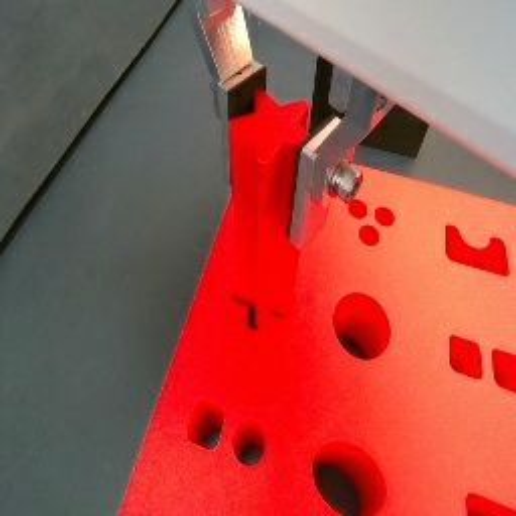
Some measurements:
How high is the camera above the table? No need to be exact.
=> 23 cm
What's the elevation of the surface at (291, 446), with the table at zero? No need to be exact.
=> 5 cm
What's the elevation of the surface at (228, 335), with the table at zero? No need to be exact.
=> 5 cm
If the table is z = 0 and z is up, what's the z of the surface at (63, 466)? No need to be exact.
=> 0 cm
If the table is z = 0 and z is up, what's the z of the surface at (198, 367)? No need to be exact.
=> 5 cm
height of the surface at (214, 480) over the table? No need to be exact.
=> 5 cm
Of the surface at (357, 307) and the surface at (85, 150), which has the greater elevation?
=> the surface at (357, 307)
